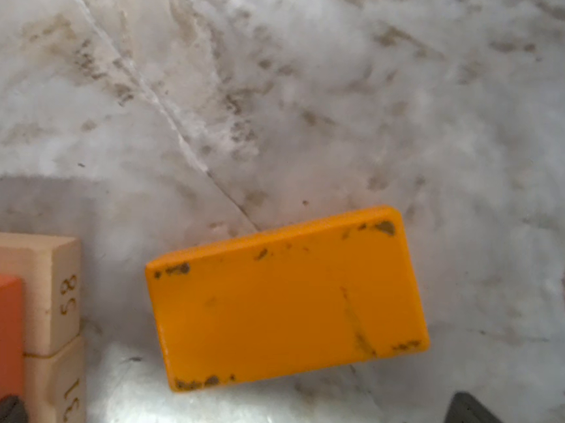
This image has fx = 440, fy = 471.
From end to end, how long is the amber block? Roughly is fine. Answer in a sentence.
It comes to about 6 cm.
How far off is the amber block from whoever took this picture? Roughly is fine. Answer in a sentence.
It's roughly 10 cm from the lens.
